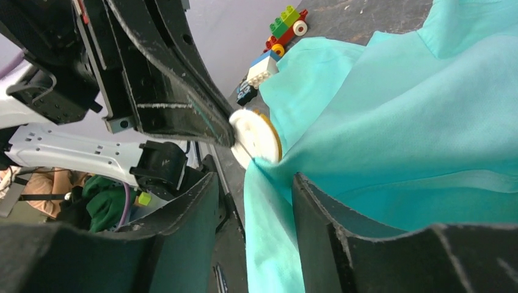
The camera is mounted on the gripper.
How far to the side of the end effector does the cloth at (394, 110) lie?
Right by 81 millimetres.

How far forward is the cloth at (394, 110), measured from the fingertips along where the gripper points?
32 millimetres.

